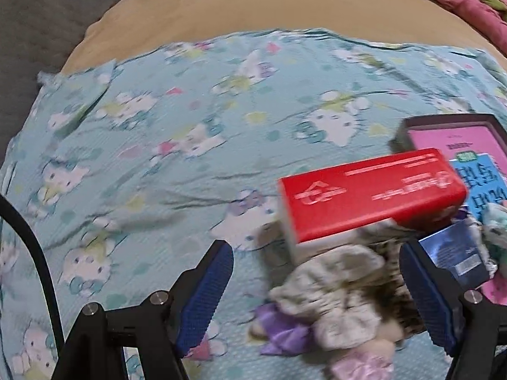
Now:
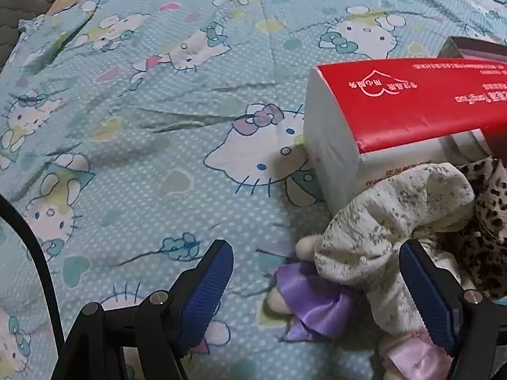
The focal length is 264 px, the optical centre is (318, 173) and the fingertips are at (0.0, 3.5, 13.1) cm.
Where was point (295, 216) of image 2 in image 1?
[271, 272]
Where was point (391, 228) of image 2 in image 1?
[322, 284]
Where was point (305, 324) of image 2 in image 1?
[275, 342]
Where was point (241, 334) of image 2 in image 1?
[235, 348]
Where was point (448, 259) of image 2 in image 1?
[370, 304]
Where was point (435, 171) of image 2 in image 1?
[346, 251]
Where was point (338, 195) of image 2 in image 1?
[295, 261]
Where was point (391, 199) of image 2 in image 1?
[319, 268]
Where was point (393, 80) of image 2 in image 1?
[328, 188]
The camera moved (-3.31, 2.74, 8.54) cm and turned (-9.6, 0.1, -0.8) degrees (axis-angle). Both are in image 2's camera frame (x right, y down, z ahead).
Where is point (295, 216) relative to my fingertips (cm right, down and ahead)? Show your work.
Match in image 1: (271, 272)
Lens distortion: too large to triangulate
Estimated depth ≈ 17.8 cm
Right of the camera = (x - centre x) × depth / focal length = (295 - 318) × 17.8 / 264 = -1.6 cm
Down from the camera = (y - centre y) × depth / focal length = (216 - 173) × 17.8 / 264 = 2.9 cm
From the fingertips = (right, down, depth) - fingertips = (-1.6, 2.9, 17.8) - (0.0, 3.5, 13.1) = (-1.6, -0.6, 4.7) cm
Would closing now pinch that exact spot? no
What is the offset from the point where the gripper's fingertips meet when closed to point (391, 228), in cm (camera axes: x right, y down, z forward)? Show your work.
Match in image 1: (322, 284)
Lens distortion: small
Without the rotation = (322, 284) rotated by (9.6, -0.1, 0.8) degrees = (320, 235)
Parallax in x = 320 - 391 = -71 px
Pixels from centre = 320 - 318 = 2 px
Depth = (focal length × move right - pixels from centre × move ahead) / parallax = (264 × (-3.31) - 2 × 8.54) / (-71) = (-873.84 - 17.08) / (-71) = -890.92 / (-71) = 12.5 cm
Right of the camera ≈ 3.6 cm
Down from the camera ≈ 2.7 cm
From the fingertips = (right, down, depth) - fingertips = (3.6, 2.7, 12.5) - (0.0, 3.5, 13.1) = (3.6, -0.8, -0.6) cm
Would closing now pinch that exact spot? maybe
